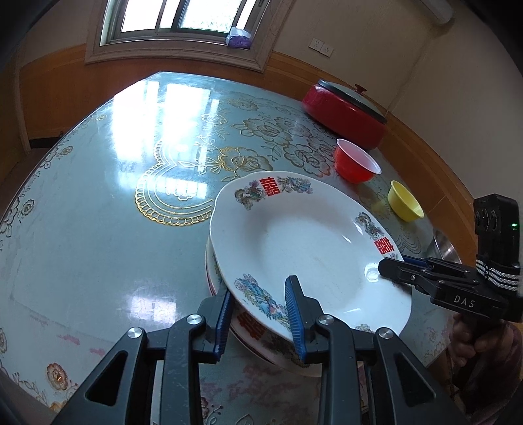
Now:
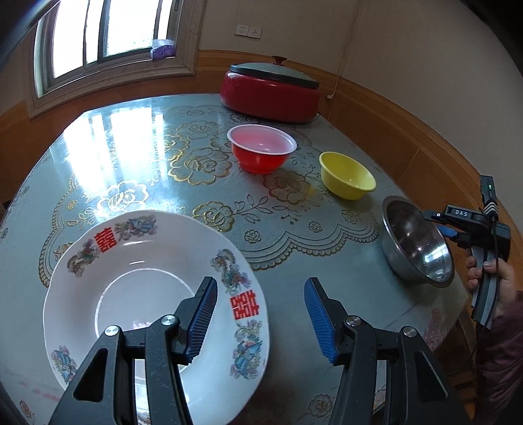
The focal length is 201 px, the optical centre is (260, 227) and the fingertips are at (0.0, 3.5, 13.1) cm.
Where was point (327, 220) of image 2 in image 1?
[393, 230]
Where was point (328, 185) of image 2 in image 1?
[393, 206]
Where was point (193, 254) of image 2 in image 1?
[343, 215]
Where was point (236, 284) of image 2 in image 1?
[375, 233]
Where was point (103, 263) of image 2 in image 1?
[268, 205]
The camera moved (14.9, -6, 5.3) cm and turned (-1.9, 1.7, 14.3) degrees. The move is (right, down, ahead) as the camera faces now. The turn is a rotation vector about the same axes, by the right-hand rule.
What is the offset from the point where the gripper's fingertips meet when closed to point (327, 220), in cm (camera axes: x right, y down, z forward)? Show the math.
Match in image 1: (393, 230)
Lens distortion: too large to triangulate
Depth by eye ≈ 29.5 cm
Right of the camera ≈ 10.2 cm
Down from the camera ≈ -1.1 cm
From the fingertips = (right, down, depth) − fingertips = (10.2, -1.1, 29.5) − (0.0, 3.5, 13.1) = (10.2, -4.6, 16.4) cm
Between the fingers? no
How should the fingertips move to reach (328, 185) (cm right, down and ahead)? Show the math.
Match in image 1: (393, 206)
Lens distortion: too large to triangulate
Depth by eye ≈ 33.4 cm
Right of the camera ≈ 11.9 cm
Down from the camera ≈ -7.5 cm
From the fingertips = (right, down, depth) − fingertips = (11.9, -7.5, 33.4) − (0.0, 3.5, 13.1) = (11.9, -11.0, 20.3) cm
Between the fingers? no
